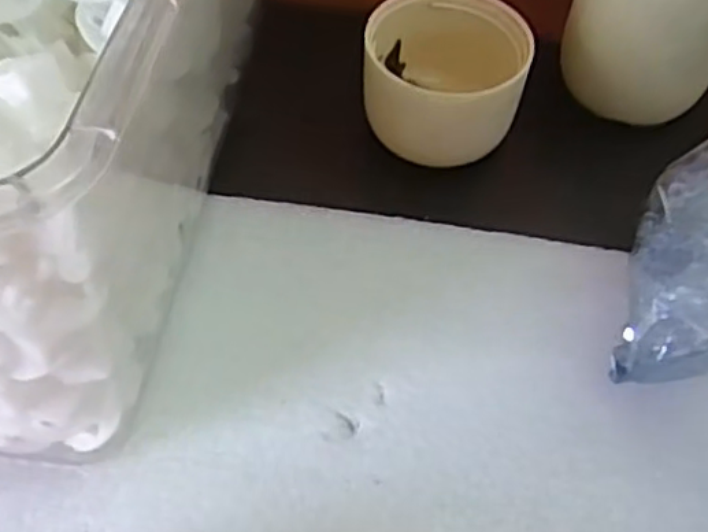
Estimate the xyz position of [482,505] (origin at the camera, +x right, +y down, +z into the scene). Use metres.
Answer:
(0.041, 0.076, 0.271)

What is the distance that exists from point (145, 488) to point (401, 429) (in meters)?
0.086

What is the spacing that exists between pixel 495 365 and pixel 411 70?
0.150 meters

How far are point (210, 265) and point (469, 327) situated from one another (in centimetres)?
10.0

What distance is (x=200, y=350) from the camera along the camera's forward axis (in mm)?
302

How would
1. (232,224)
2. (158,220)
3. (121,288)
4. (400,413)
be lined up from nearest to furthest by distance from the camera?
(121,288) < (158,220) < (400,413) < (232,224)

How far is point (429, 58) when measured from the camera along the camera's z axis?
15.03 inches

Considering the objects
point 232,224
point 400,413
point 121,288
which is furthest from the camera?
point 232,224

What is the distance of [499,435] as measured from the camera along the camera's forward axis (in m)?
0.288

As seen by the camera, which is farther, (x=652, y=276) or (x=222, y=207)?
(x=222, y=207)

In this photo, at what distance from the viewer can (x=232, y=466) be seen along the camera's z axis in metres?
0.277

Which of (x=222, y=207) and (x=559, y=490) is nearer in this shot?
(x=559, y=490)

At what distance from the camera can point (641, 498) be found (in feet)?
0.904

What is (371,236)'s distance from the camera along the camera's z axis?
33.6 cm

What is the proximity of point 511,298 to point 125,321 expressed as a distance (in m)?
0.150

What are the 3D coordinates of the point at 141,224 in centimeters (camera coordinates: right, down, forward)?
(-6.0, -1.2, 23.9)

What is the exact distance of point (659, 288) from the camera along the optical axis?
272mm

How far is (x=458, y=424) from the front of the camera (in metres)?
0.291

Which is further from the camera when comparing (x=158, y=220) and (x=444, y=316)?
(x=444, y=316)

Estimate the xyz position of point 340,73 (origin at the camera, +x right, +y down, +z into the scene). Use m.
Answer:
(-0.006, -0.088, 0.389)

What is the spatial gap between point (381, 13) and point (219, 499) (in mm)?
205

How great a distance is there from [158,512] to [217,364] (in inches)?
2.21

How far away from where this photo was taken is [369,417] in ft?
0.953
